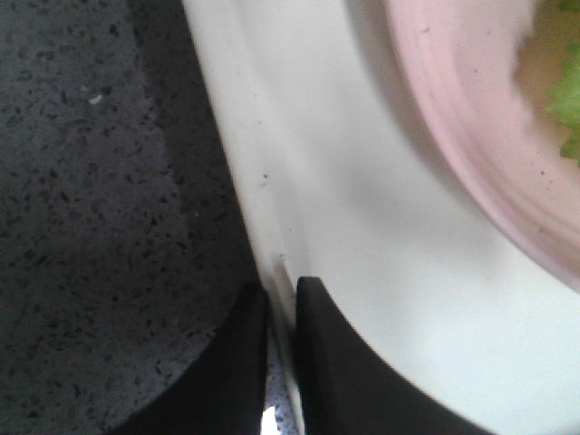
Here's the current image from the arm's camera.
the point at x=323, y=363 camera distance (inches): 3.1
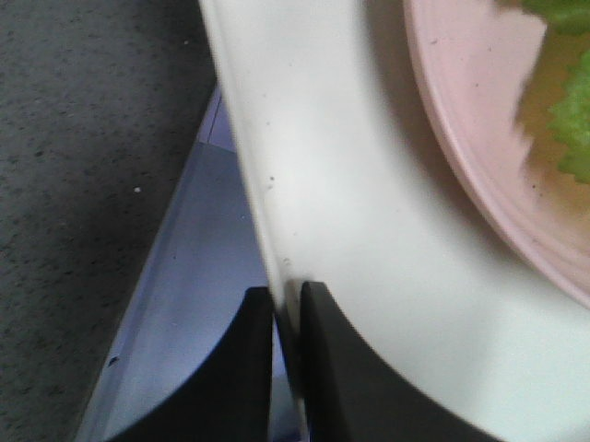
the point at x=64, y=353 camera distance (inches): 8.4
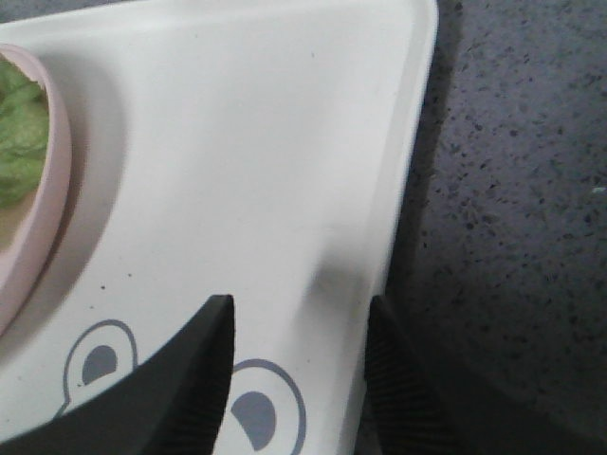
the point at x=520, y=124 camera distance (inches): 6.1
